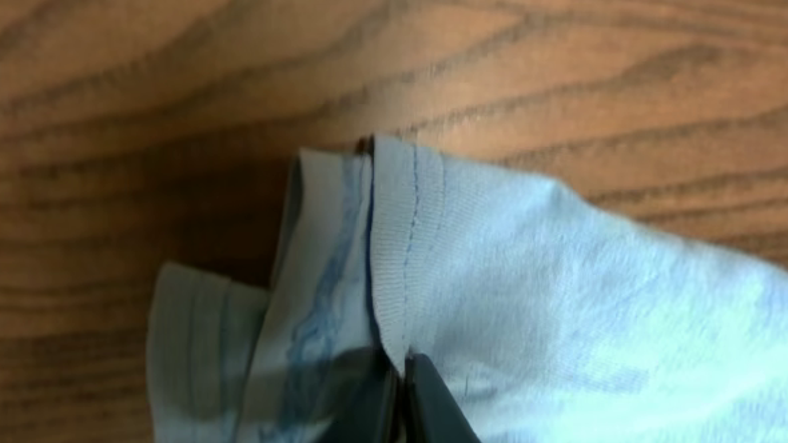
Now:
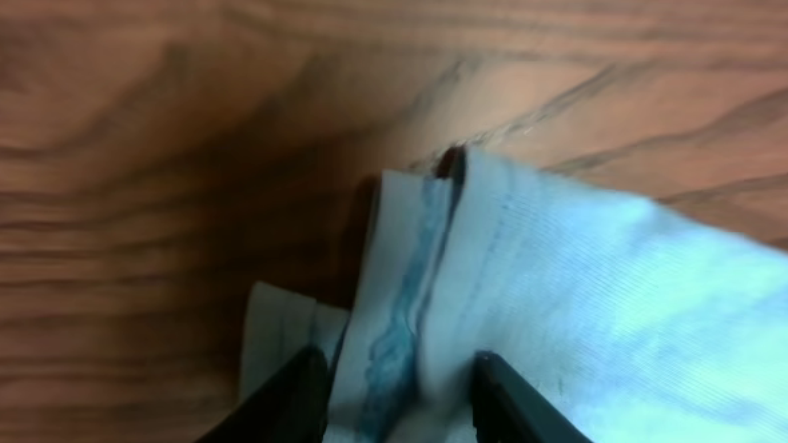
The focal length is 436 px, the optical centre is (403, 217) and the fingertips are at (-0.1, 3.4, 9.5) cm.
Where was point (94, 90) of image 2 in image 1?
[9, 0]
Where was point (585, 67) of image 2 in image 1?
[508, 14]
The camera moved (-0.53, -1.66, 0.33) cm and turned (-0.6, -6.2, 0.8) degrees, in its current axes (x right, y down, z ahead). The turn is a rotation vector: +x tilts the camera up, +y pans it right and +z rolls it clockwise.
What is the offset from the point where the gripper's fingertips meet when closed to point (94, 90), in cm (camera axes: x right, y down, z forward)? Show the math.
Same point in image 1: (9, 0)
Lens distortion: small
Without the rotation = (9, 0) rotated by (0.6, 6.2, -0.8) degrees = (83, 18)
Disparity in y = 18 − 90 = -72 px
Pixels from centre = 18 − 217 = -199 px
Depth = (focal length × move down − pixels from centre × move ahead) ÷ disparity = (436 × (-1.66) − (-199) × 0.33) ÷ (-72) = (-723.76 − (-65.67)) ÷ (-72) = -658.09 ÷ (-72) = 9.1 cm
Right of the camera = (x − centre x) × depth ÷ focal length = (94 − 403) × 9.1 ÷ 436 = -6.4 cm
Down from the camera = (y − centre y) × depth ÷ focal length = (90 − 217) × 9.1 ÷ 436 = -2.7 cm
Offset = (right, down, depth) − fingertips = (-6.4, -2.7, 9.1) − (-0.1, 3.4, 9.5) = (-6.3, -6.1, -0.4) cm
Between the fingers? no
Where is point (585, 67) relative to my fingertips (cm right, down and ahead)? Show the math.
Same point in image 1: (508, 14)
Lens distortion: small
Without the rotation = (508, 14) rotated by (0.6, 6.2, -0.8) degrees = (557, 0)
Disparity in y = 0 − 67 = -67 px
Pixels from centre = 0 − 217 = -217 px
Depth = (focal length × move down − pixels from centre × move ahead) ÷ disparity = (436 × (-1.66) − (-217) × 0.33) ÷ (-67) = (-723.76 − (-71.61)) ÷ (-67) = -652.15 ÷ (-67) = 9.7 cm
Right of the camera = (x − centre x) × depth ÷ focal length = (585 − 403) × 9.7 ÷ 436 = 4.0 cm
Down from the camera = (y − centre y) × depth ÷ focal length = (67 − 217) × 9.7 ÷ 436 = -3.3 cm
Offset = (right, down, depth) − fingertips = (4.0, -3.3, 9.7) − (-0.1, 3.4, 9.5) = (4.1, -6.7, 0.2) cm
Between the fingers? no
